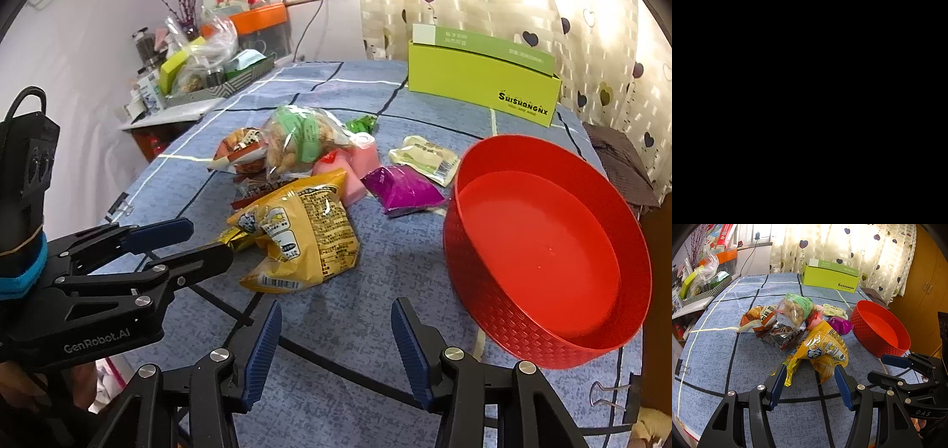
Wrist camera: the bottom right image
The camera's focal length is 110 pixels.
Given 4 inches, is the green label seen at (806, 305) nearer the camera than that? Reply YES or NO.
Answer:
NO
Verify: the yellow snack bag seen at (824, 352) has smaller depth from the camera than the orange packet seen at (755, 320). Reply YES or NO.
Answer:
YES
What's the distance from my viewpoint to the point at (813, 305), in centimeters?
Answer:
About 21 centimeters from the camera.
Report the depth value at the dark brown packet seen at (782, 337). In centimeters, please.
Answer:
That's 18 centimeters.
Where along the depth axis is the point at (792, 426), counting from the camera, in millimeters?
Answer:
I'd estimate 114 millimeters.
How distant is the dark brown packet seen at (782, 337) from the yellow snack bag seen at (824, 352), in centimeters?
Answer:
approx 8 centimeters
